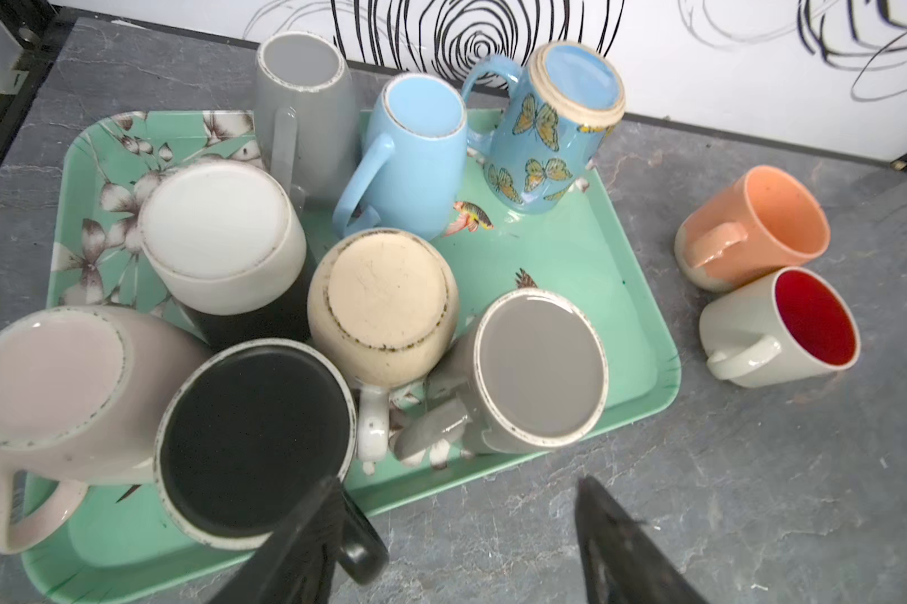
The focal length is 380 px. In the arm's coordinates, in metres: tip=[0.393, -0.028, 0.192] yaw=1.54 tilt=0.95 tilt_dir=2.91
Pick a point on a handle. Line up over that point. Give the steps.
Handle: pixel (19, 537)
Going straight down, the gripper lands at: (380, 485)
Error right in the picture ≈ -0.173 m
Error up in the picture ≈ -0.018 m
Picture right, in the arm's axes = (cos(yaw), sin(yaw)) = (cos(1.54), sin(1.54)) = (0.031, 1.000)
Picture up, in the arm's axes = (-sin(yaw), cos(yaw)) = (-1.000, 0.031)
Move = error right × picture right + error up × picture up = -0.173 × (0.031, 1.000) + (-0.018) × (-1.000, 0.031) = (0.013, -0.174) m
New position = tip + move = (0.393, -0.028) + (0.013, -0.174) = (0.406, -0.202) m
Distance to move = √(0.013² + (-0.174)²) = 0.174 m
Lined up already (within 0.02 m)? 0.174 ≥ 0.02, so no
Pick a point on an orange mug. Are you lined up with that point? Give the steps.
Orange mug: pixel (760, 229)
Going straight down, the gripper lands at: (380, 485)
Error right in the picture ≈ 0.289 m
Error up in the picture ≈ 0.175 m
Picture right, in the arm's axes = (cos(yaw), sin(yaw)) = (cos(1.54), sin(1.54)) = (0.031, 1.000)
Picture up, in the arm's axes = (-sin(yaw), cos(yaw)) = (-1.000, 0.031)
Move = error right × picture right + error up × picture up = 0.289 × (0.031, 1.000) + 0.175 × (-1.000, 0.031) = (-0.166, 0.294) m
New position = tip + move = (0.393, -0.028) + (-0.166, 0.294) = (0.227, 0.266) m
Distance to move = √((-0.166)² + 0.294²) = 0.338 m
Lined up (within 0.02 m)? 0.338 ≥ 0.02, so no
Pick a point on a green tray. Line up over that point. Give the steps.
Green tray: pixel (120, 551)
Going straight down, the gripper lands at: (380, 485)
Error right in the picture ≈ -0.140 m
Error up in the picture ≈ -0.029 m
Picture right, in the arm's axes = (cos(yaw), sin(yaw)) = (cos(1.54), sin(1.54)) = (0.031, 1.000)
Picture up, in the arm's axes = (-sin(yaw), cos(yaw)) = (-1.000, 0.031)
Move = error right × picture right + error up × picture up = -0.140 × (0.031, 1.000) + (-0.029) × (-1.000, 0.031) = (0.025, -0.141) m
New position = tip + move = (0.393, -0.028) + (0.025, -0.141) = (0.418, -0.169) m
Distance to move = √(0.025² + (-0.141)²) = 0.143 m
Lined up already (within 0.02 m)? 0.143 ≥ 0.02, so no
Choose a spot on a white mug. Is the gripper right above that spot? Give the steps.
White mug: pixel (778, 332)
Going straight down, the gripper lands at: (380, 485)
Error right in the picture ≈ 0.293 m
Error up in the picture ≈ 0.097 m
Picture right, in the arm's axes = (cos(yaw), sin(yaw)) = (cos(1.54), sin(1.54)) = (0.031, 1.000)
Picture up, in the arm's axes = (-sin(yaw), cos(yaw)) = (-1.000, 0.031)
Move = error right × picture right + error up × picture up = 0.293 × (0.031, 1.000) + 0.097 × (-1.000, 0.031) = (-0.088, 0.296) m
New position = tip + move = (0.393, -0.028) + (-0.088, 0.296) = (0.305, 0.268) m
Distance to move = √((-0.088)² + 0.296²) = 0.309 m
Lined up (within 0.02 m)? 0.309 ≥ 0.02, so no
